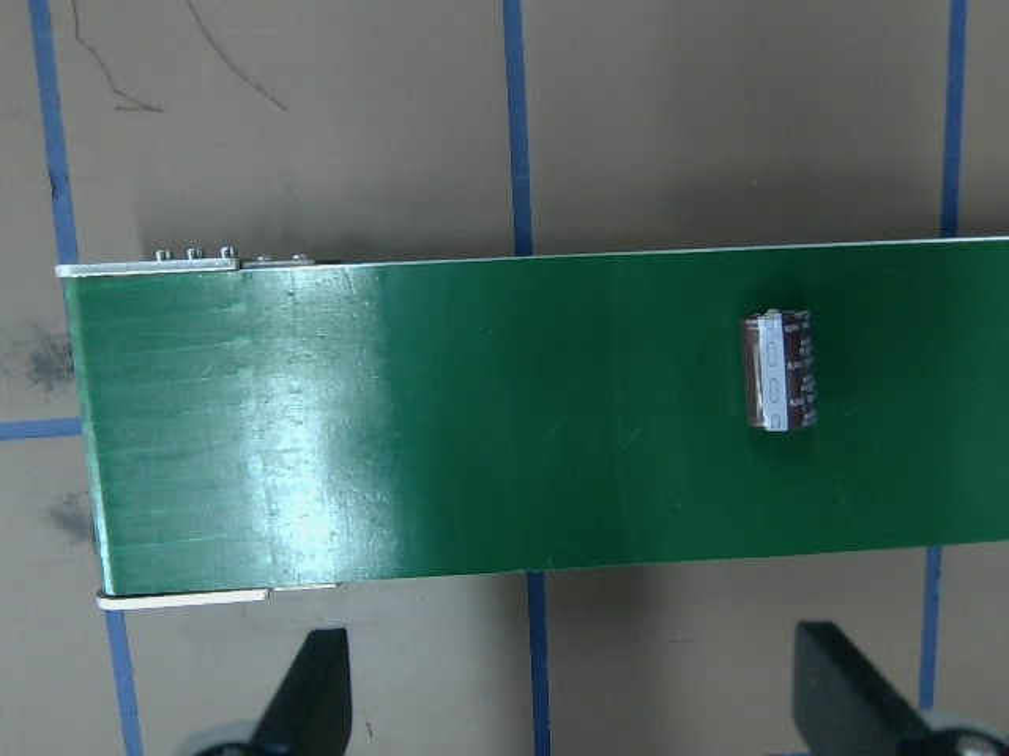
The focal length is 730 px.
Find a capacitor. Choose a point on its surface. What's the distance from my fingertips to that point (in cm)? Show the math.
Where the fingertips would meet: pixel (565, 642), depth ≈ 16.0 cm
Capacitor: pixel (779, 378), depth ≈ 33.4 cm
Ahead = object depth − fingertip depth = 33.4 − 16.0 = 17.4 cm
Right of the fingertips ≈ 11.1 cm
Down from the fingertips ≈ -5.8 cm
Straight-line distance = √(ahead² + right² + down²) = √(17.4² + 11.1² + (-5.8)²) = 21.4 cm
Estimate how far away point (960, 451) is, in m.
0.360
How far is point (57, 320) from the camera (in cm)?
39.3
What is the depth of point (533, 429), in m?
0.347
